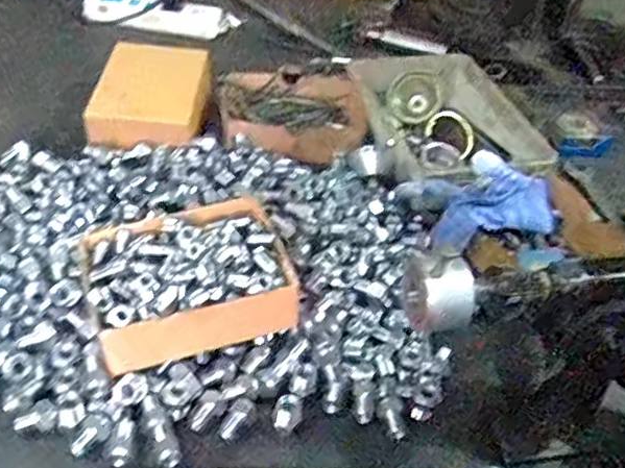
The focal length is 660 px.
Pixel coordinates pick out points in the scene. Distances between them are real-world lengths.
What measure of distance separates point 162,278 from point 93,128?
12.38 inches

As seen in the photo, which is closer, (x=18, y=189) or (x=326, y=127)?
(x=18, y=189)

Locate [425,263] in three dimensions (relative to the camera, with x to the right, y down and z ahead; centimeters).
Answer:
(7.0, 1.8, 41.1)

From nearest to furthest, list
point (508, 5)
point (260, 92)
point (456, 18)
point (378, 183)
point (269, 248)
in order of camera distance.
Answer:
point (269, 248)
point (378, 183)
point (260, 92)
point (508, 5)
point (456, 18)

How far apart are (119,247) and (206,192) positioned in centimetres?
16.0

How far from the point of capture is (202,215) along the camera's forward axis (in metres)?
0.567

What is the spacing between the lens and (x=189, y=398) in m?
0.504

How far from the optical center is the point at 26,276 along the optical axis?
570 mm

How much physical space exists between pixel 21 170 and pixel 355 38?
639 mm

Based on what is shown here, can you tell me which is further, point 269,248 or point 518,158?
point 518,158

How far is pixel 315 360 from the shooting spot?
532mm

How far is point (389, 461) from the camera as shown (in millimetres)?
509

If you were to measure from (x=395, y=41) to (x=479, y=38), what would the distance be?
17.0cm

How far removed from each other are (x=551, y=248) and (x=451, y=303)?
33.9cm

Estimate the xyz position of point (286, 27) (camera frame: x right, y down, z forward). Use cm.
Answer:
(-4.2, -32.5, 105.4)

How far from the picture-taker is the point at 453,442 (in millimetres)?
521

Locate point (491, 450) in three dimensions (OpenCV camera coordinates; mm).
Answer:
(144, 174, 524)

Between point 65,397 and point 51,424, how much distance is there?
2.2 cm

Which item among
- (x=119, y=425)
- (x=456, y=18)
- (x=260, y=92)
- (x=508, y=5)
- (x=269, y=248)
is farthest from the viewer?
(x=456, y=18)

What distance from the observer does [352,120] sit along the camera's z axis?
82.6 centimetres

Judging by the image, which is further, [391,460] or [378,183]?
[378,183]

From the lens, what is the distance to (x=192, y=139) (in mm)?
747

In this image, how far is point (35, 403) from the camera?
483 mm
